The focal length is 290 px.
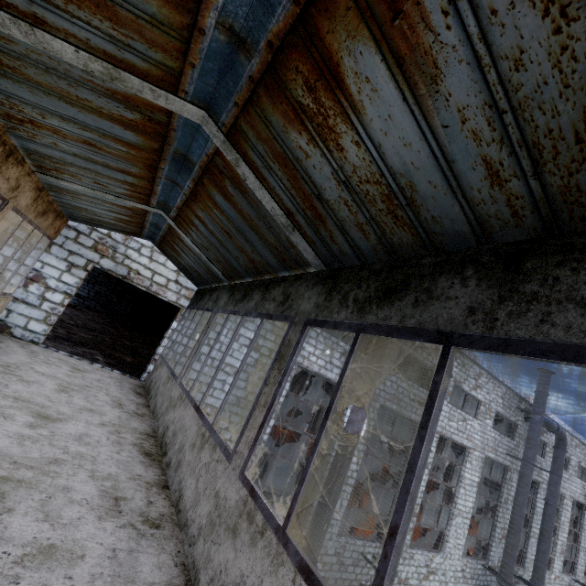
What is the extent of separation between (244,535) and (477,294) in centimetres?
229

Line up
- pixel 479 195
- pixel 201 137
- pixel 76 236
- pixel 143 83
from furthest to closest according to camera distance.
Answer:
1. pixel 76 236
2. pixel 201 137
3. pixel 143 83
4. pixel 479 195

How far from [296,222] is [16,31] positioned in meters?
2.36

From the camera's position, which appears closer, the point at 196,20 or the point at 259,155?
the point at 196,20

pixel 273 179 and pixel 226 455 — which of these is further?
pixel 226 455

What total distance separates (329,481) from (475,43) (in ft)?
36.4

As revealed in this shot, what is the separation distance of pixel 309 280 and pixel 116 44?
7.99 ft

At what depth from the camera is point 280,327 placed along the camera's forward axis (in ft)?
32.7

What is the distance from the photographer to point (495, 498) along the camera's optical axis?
17594 mm

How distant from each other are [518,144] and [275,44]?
1394 millimetres

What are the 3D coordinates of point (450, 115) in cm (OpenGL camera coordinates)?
(74, 84, -138)

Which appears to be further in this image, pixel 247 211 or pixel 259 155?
pixel 247 211

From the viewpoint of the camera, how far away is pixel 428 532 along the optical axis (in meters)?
17.5

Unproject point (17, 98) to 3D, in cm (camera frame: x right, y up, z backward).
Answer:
(-256, 181, -273)

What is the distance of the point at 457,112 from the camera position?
1.35 metres

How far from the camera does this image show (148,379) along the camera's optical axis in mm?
7684

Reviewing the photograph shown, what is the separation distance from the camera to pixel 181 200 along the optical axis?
4359 millimetres

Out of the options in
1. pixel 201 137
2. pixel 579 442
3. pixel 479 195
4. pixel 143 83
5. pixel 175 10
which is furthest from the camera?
pixel 579 442

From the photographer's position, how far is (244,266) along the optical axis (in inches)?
184

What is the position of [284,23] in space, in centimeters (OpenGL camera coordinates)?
(-5, 144, -156)

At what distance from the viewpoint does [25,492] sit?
8.09 feet

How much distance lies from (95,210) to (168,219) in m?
1.84

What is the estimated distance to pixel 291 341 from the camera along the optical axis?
2936 millimetres
